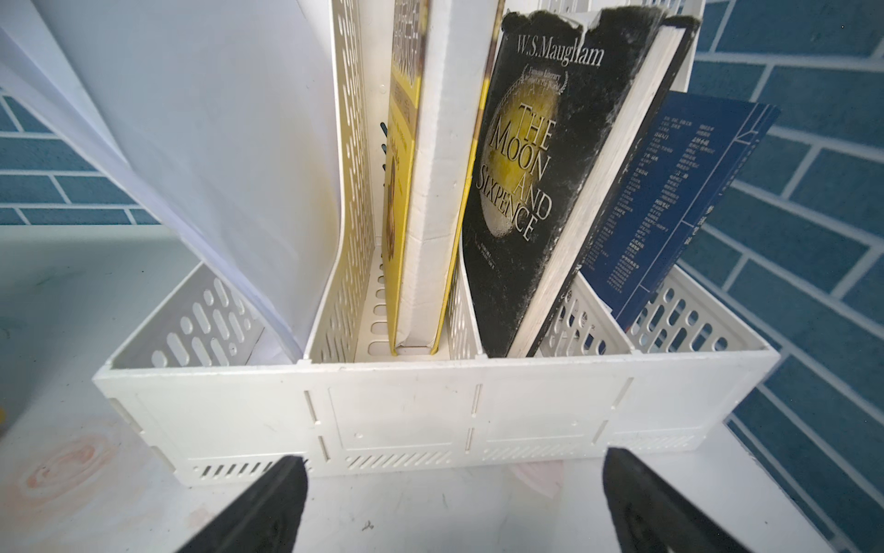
how far sideways is the white perforated book rack near column 431, row 397 from the tool tip
Left 0.7 cm.
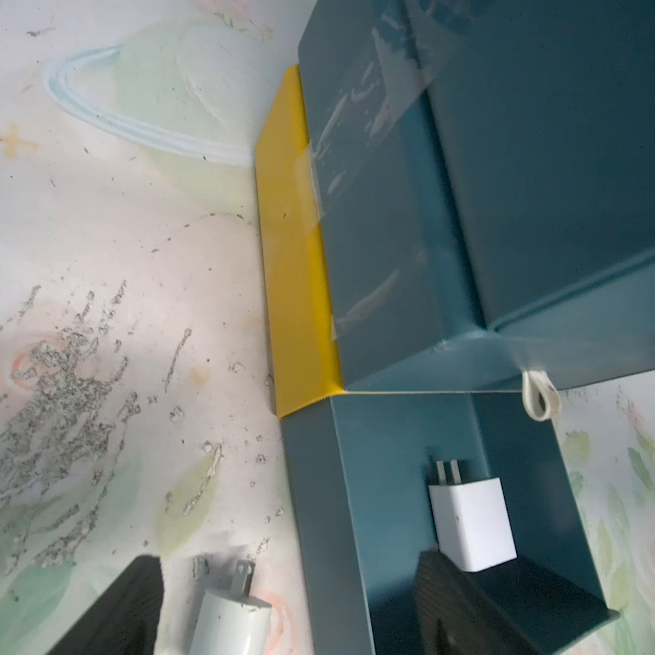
how far sideways is the yellow strip near column 298, row 254 from the tool tip
Right 0.5 cm.
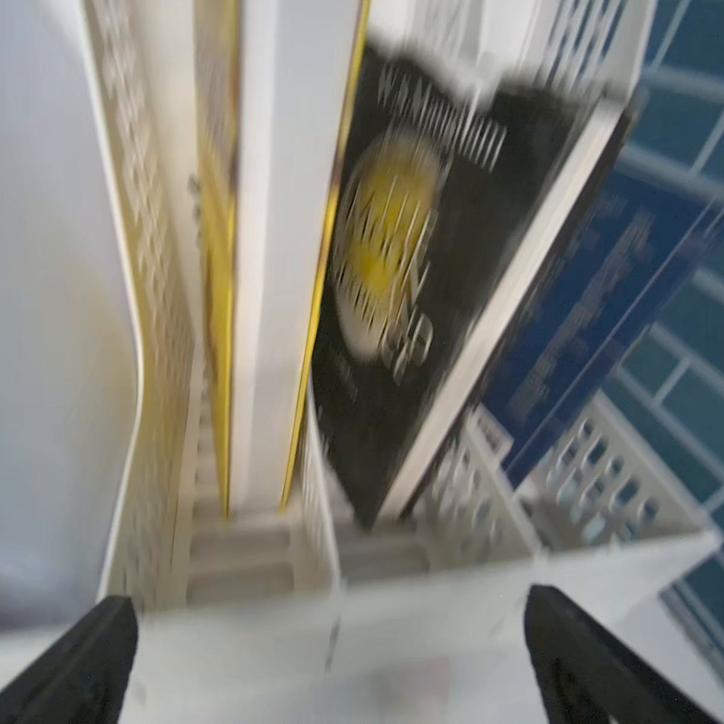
how far sideways is the white perforated book rack near column 613, row 482 from the tool tip
(A) right 15.4 cm
(B) left 15.4 cm
A
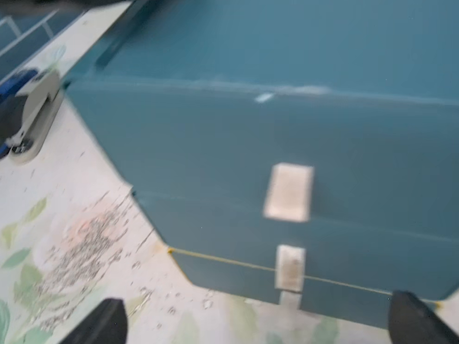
how far sideways is the staplers near column 12, row 121 from the tool tip
(A) right 29.9 cm
(B) left 29.9 cm
B
